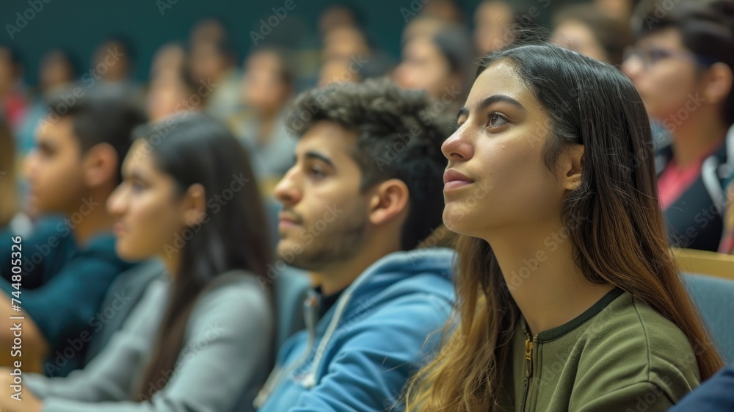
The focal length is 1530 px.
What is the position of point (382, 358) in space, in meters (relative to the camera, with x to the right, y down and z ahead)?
(0.03, 0.28, 2.81)

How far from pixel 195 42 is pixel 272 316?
953 centimetres

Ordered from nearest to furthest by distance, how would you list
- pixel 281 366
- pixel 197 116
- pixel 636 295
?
pixel 636 295 → pixel 281 366 → pixel 197 116

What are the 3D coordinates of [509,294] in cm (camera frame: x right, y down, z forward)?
(24, 15, 253)

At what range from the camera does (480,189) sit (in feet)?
7.38

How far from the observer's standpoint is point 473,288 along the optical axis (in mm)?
2605

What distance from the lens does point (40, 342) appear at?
4566 mm

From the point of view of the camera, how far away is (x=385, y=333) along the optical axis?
2.87 metres

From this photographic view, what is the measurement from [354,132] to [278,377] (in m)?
0.58

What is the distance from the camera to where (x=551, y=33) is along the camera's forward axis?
9.16 ft

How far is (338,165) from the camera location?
3.36 metres

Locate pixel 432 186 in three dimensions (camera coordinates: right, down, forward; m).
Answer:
(0.15, -0.04, 3.38)

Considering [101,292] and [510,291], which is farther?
[101,292]

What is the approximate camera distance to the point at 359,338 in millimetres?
2916

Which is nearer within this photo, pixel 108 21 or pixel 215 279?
pixel 215 279

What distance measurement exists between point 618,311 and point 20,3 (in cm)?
1337

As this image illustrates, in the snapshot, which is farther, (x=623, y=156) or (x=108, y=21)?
(x=108, y=21)

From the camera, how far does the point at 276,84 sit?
10.1 meters

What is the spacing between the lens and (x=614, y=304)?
2.11 meters

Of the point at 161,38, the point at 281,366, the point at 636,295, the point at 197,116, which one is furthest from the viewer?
the point at 161,38

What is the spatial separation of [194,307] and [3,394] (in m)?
0.60

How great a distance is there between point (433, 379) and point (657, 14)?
223cm

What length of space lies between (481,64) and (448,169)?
0.25 meters
